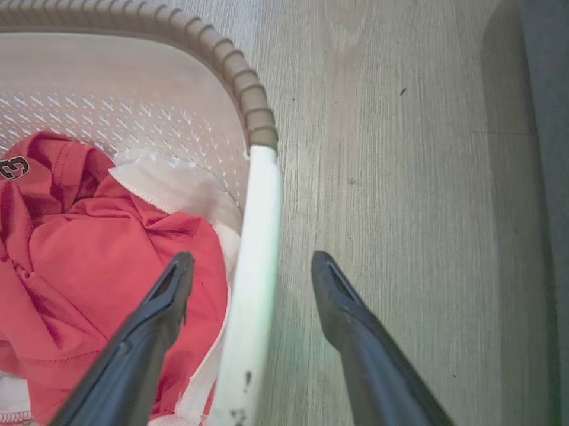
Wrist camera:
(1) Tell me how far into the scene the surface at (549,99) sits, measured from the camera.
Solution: Roughly 0.185m from the viewpoint.
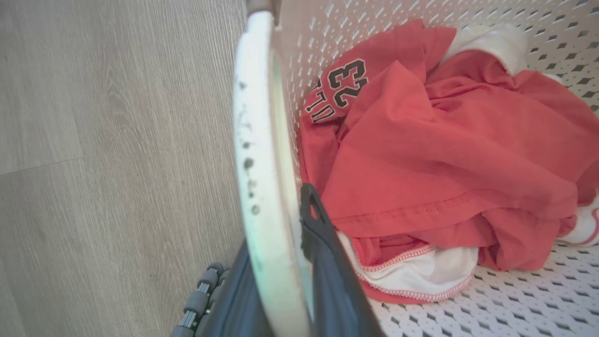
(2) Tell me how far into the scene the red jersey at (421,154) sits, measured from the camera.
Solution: Roughly 0.139m from the viewpoint.
